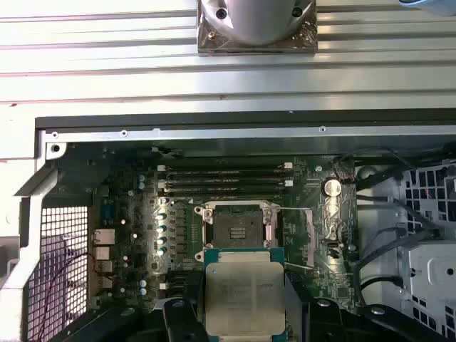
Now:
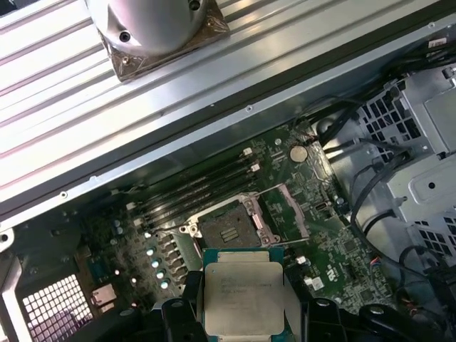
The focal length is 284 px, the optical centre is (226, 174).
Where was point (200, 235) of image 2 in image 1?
[211, 222]
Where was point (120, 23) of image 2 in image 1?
[223, 0]
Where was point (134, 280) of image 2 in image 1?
[135, 235]
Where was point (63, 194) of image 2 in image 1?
[123, 132]
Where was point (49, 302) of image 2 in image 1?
[60, 221]
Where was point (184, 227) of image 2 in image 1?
[199, 208]
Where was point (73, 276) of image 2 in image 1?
[85, 207]
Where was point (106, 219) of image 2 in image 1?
[133, 170]
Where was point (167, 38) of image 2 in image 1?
[258, 32]
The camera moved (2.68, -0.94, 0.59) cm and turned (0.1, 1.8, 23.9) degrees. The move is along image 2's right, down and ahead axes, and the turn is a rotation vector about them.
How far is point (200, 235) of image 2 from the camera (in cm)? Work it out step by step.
Same point in image 1: (211, 222)
Lens distortion: small
With the camera's turn undone = (211, 222) rotated by (-0.1, -1.8, -23.9) degrees = (223, 226)
Shift in x = 223 - 200 = 23 px
Pixels from centre = 223 - 226 = -3 px
Depth = (focal length * move right - pixels from centre * move ahead) / shift = (284 * 2.68 - (-3) * 0.59) / 23 = (761.12 - (-1.77)) / 23 = 762.89 / 23 = 33.2 cm
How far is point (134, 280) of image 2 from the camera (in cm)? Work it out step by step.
Same point in image 1: (135, 235)
Lens distortion: small
With the camera's turn undone = (135, 235) rotated by (-0.1, -1.8, -23.9) degrees = (158, 270)
Shift in x = 158 - 134 = 24 px
Pixels from centre = 158 - 226 = -68 px
Depth = (focal length * move right - pixels from centre * move ahead) / shift = (284 * 2.68 - (-68) * 0.59) / 24 = (761.12 - (-40.12)) / 24 = 801.24 / 24 = 33.4 cm
